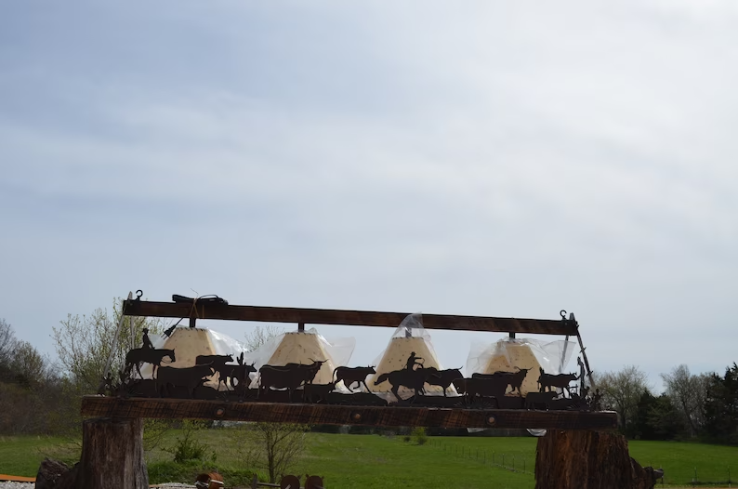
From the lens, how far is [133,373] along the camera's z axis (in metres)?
6.43

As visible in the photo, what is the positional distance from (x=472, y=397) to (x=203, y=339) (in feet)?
8.87

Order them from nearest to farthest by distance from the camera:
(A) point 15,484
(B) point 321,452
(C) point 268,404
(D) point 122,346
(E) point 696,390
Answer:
1. (C) point 268,404
2. (A) point 15,484
3. (D) point 122,346
4. (B) point 321,452
5. (E) point 696,390

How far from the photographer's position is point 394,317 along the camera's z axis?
297 inches

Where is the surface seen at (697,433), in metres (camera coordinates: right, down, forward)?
(14.82, 8.53, 30.72)

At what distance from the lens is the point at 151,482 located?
15.7 m

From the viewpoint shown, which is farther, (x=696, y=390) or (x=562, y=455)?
(x=696, y=390)

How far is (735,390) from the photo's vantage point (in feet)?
91.1

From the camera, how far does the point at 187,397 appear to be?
20.1 feet

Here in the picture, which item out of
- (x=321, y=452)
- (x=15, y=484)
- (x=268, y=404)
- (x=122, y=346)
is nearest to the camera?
(x=268, y=404)

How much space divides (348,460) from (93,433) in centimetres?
2014

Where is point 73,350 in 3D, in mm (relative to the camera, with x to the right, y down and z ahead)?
(-7888, 2845, 18203)

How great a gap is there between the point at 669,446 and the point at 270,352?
26.5 metres

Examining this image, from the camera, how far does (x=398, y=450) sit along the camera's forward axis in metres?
27.9

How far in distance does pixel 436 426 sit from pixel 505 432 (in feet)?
98.4

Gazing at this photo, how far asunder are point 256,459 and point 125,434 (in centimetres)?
1441

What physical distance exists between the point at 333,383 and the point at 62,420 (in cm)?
1506

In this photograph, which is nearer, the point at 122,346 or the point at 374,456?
the point at 122,346

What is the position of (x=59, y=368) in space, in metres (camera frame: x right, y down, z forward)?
(-8.66, 3.46, 19.02)

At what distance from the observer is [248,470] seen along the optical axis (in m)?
17.2

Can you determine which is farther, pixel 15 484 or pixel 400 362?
pixel 15 484

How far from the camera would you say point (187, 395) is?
6133 mm

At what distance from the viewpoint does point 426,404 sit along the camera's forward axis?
6.27m
